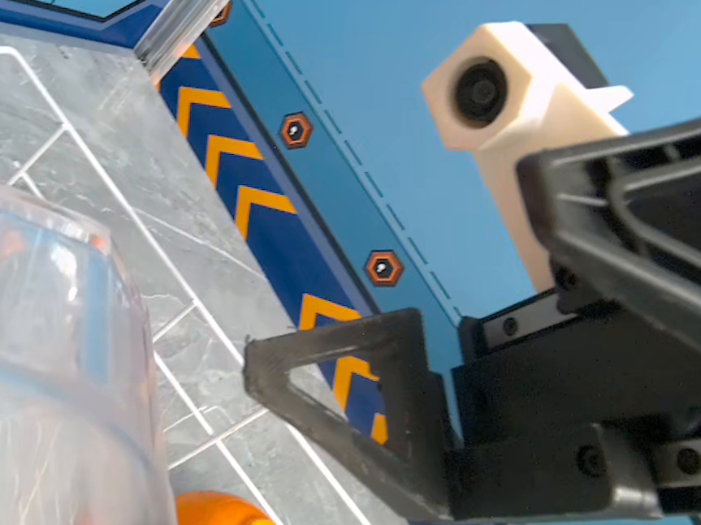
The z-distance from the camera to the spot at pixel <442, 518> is 19.1 cm.
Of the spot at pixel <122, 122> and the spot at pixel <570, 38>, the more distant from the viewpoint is the spot at pixel <122, 122>.
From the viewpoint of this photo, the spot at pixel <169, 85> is 76.2 cm away.
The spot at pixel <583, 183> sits 10.5 cm from the camera.
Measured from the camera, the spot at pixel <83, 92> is 54.5 cm away.
